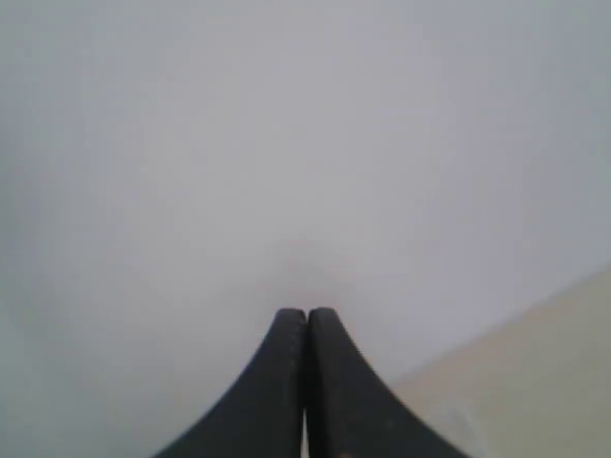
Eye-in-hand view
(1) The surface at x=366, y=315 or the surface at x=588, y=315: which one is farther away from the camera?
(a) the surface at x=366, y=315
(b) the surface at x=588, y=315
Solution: (a)
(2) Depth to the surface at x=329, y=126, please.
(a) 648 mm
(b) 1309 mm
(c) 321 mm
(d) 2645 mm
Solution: (a)
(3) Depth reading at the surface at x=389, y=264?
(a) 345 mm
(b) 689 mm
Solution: (b)
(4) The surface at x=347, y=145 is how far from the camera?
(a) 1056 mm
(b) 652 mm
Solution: (b)
